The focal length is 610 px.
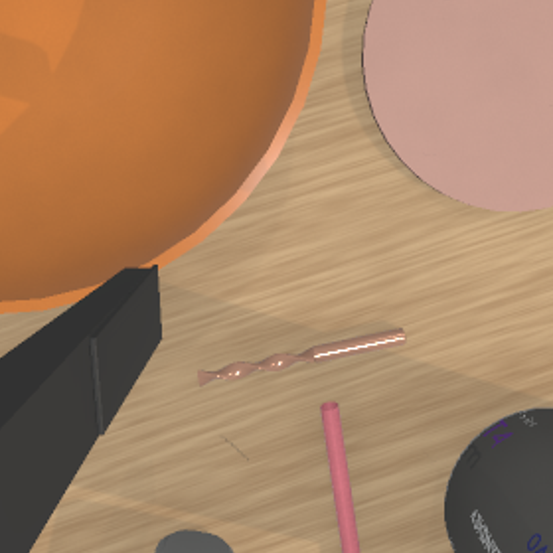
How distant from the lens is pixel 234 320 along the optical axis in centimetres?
20.4

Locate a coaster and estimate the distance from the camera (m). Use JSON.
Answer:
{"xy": [514, 54], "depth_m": 0.180}

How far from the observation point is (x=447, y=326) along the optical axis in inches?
8.06

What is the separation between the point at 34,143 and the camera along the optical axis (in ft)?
0.61

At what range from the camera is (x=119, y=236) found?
17.3cm

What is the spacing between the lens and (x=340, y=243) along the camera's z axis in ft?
0.65

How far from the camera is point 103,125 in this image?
7.29 inches
